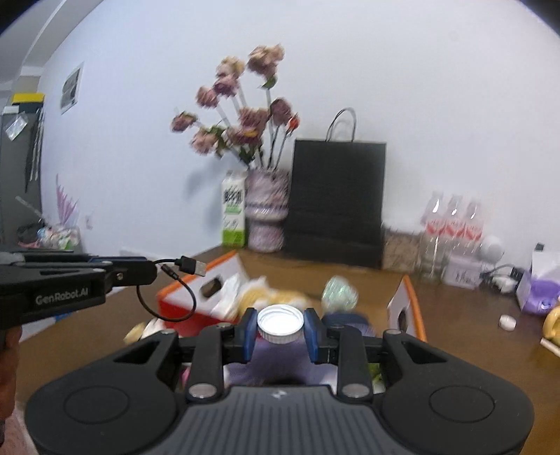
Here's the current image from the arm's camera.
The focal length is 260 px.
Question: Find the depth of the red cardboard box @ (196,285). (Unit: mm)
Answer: roughly 390 millimetres

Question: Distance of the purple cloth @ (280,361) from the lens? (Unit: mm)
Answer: roughly 240 millimetres

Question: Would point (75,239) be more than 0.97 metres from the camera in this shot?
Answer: yes

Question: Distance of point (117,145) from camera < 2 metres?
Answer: yes

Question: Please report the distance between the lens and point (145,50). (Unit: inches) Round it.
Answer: roughly 34 inches

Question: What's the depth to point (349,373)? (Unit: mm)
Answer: roughly 65 millimetres

